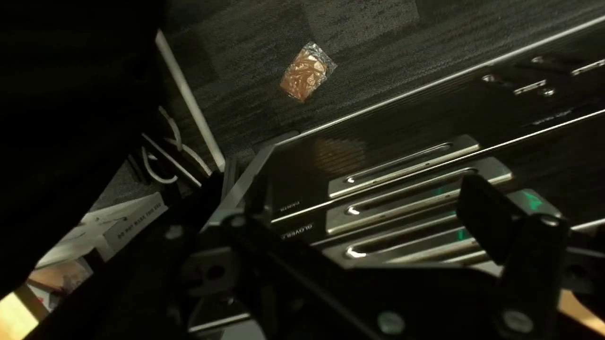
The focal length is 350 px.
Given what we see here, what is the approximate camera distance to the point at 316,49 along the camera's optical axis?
115.9cm

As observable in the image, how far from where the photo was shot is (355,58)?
1.159m

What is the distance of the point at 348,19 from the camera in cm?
111.1

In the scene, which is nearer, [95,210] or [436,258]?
[436,258]

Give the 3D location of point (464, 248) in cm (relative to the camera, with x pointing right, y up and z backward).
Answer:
(13.6, -6.6, -29.5)

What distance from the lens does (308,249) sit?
9.3cm

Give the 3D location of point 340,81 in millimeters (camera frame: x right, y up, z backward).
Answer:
(126, 308, -1195)

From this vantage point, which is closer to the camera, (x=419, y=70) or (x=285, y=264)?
(x=285, y=264)

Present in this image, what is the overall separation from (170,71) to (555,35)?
1193 millimetres

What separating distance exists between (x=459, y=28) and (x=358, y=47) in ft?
1.023

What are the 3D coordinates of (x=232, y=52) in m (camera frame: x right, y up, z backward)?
(-0.246, 0.409, -1.190)

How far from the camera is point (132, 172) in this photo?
1396 millimetres

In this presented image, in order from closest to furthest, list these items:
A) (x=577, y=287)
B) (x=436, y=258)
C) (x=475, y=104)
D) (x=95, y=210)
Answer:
(x=577, y=287)
(x=436, y=258)
(x=475, y=104)
(x=95, y=210)

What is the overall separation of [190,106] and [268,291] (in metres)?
1.267

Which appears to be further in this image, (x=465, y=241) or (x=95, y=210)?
(x=95, y=210)

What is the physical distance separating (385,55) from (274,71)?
1.244 ft

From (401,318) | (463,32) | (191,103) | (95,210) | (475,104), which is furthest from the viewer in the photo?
(95,210)

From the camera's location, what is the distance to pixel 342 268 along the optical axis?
0.085m

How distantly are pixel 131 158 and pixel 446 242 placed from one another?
4.327 feet

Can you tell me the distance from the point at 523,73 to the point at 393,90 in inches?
19.49

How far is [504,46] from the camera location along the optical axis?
42.95 inches

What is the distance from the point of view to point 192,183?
1375 millimetres

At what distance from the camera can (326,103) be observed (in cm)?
123.1
